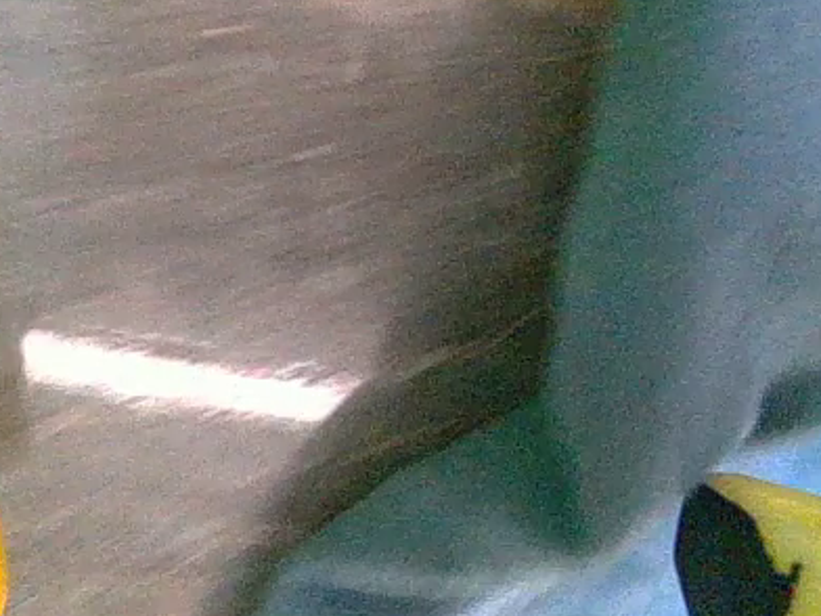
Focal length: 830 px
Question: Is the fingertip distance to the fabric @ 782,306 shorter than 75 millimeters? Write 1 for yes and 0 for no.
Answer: 1

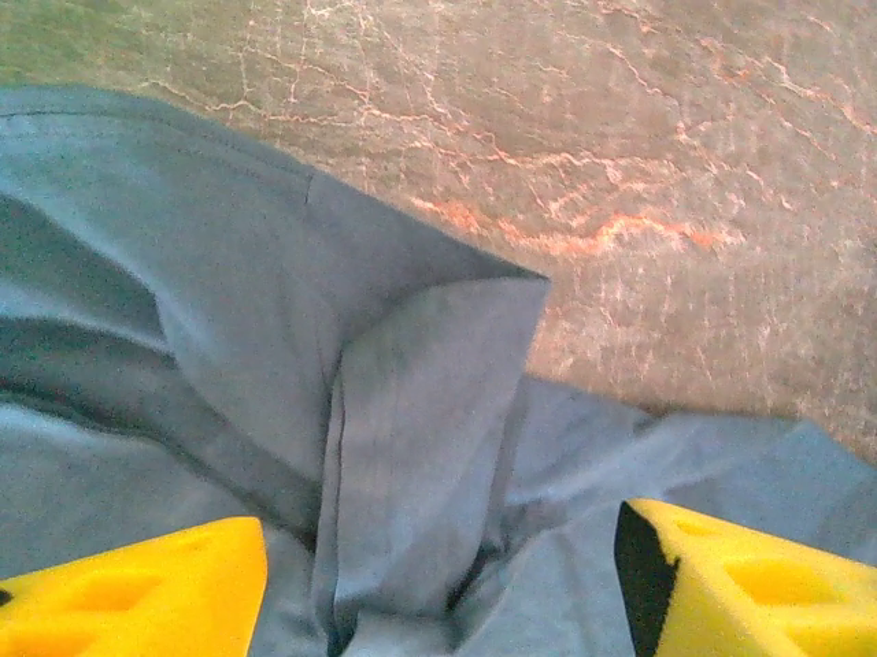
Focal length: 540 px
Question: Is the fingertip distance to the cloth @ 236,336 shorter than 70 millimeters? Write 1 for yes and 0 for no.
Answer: 0

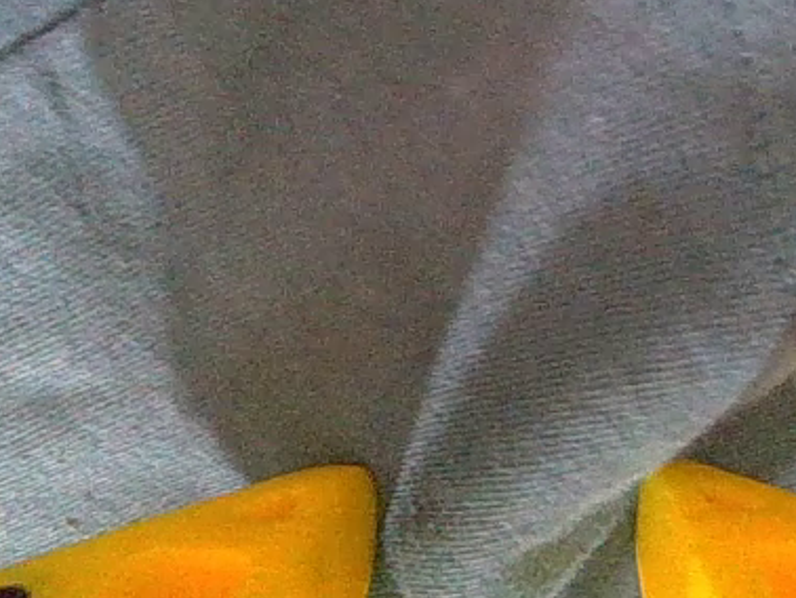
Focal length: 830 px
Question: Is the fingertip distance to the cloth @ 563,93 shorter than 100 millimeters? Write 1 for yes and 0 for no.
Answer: 1

